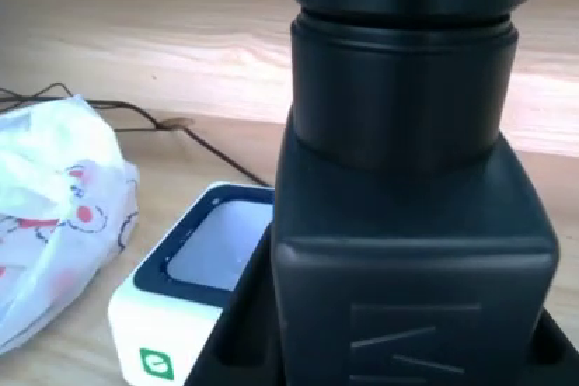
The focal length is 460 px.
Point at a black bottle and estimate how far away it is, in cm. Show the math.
Position in the image: (415, 244)
Edges: (275, 213), (544, 213)
Size in pixels = 544 − 275 = 269 px
Actual size ≈ 3.7 cm
Distance from the camera = focal length × actual size / size in pixels = 460 × 3.7 / 269 = 6.3 cm
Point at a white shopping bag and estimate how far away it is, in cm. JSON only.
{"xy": [16, 191], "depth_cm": 41.3}
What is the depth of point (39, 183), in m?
0.413
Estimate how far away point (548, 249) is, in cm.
5.9
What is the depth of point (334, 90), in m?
0.064
